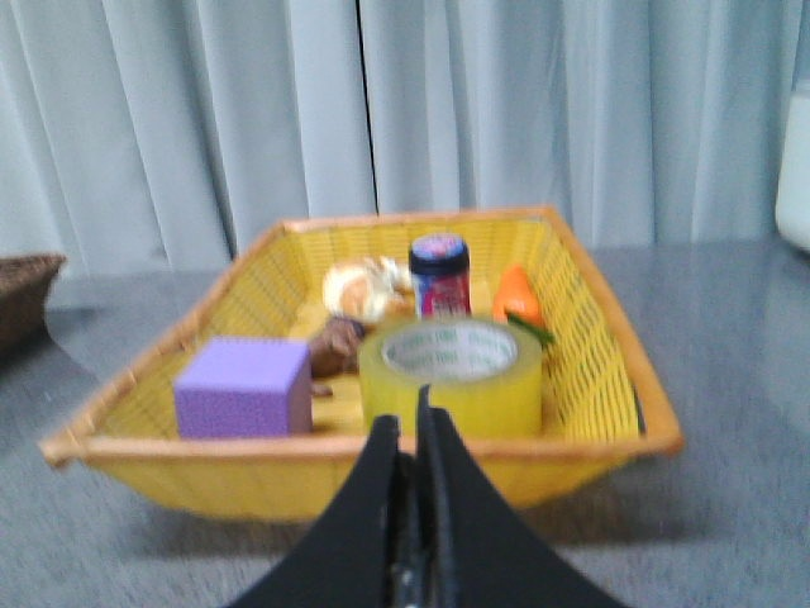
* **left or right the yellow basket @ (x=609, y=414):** Right.
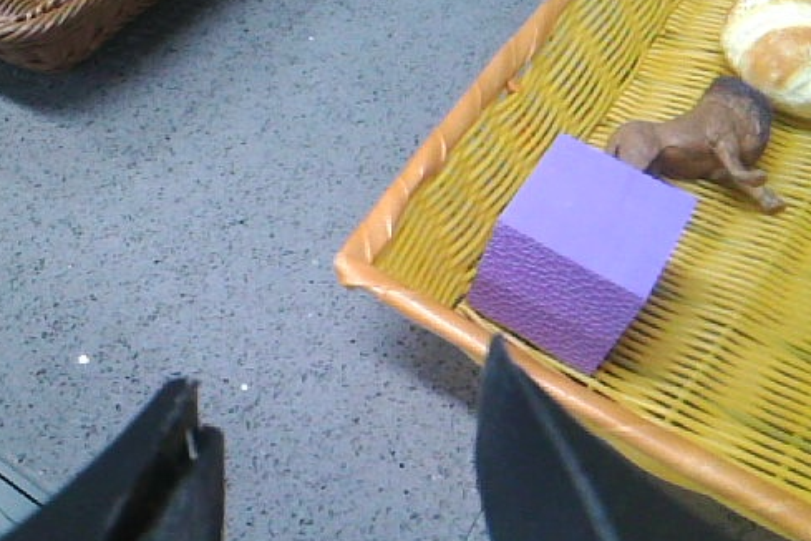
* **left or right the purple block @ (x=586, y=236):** Right.
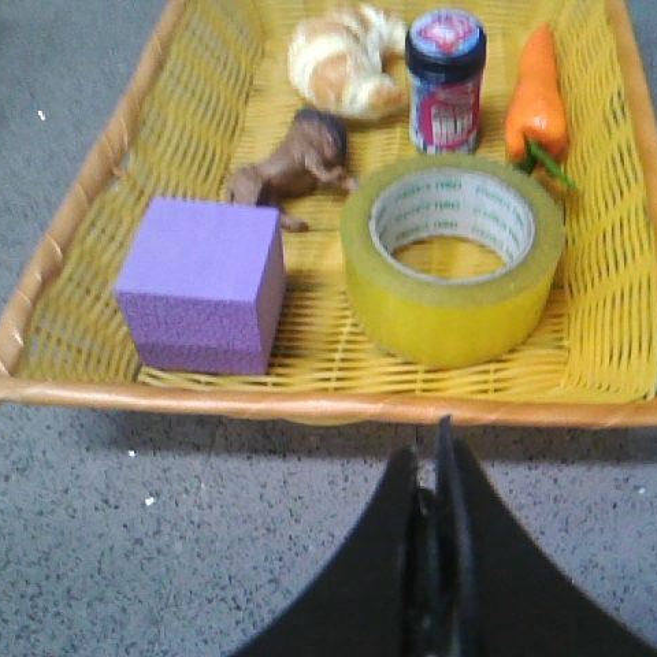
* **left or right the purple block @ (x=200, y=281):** Left.
